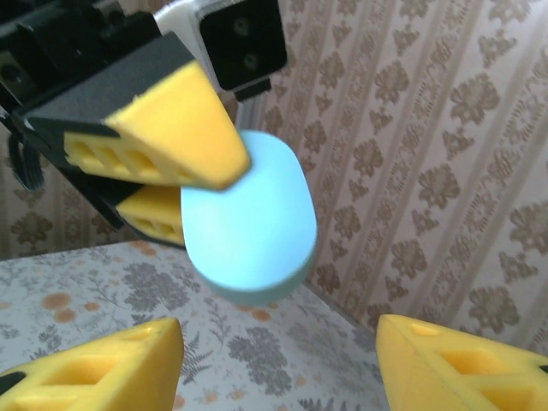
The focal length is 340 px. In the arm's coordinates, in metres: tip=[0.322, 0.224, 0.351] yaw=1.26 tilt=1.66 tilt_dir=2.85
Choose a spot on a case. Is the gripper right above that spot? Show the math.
Case: pixel (249, 226)
Going straight down, the gripper lands at: (280, 332)
Gap right in the image: about -0.014 m
Gap up in the image: about 0.012 m
Image right, in the arm's axes = (cos(yaw), sin(yaw)) = (cos(1.26), sin(1.26)) = (0.306, 0.952)
Image up, in the arm's axes = (-sin(yaw), cos(yaw)) = (-0.952, 0.306)
Move = gap right * image right + gap up * image up = -0.014 * (0.306, 0.952) + 0.012 * (-0.952, 0.306) = (-0.016, -0.010) m
New position = tip + move = (0.322, 0.224) + (-0.016, -0.010) = (0.306, 0.214) m
Distance to move = sqrt((-0.016)^2 + (-0.010)^2) = 0.019 m
Lined up (within 0.02 m)? 0.019 < 0.02, so yes
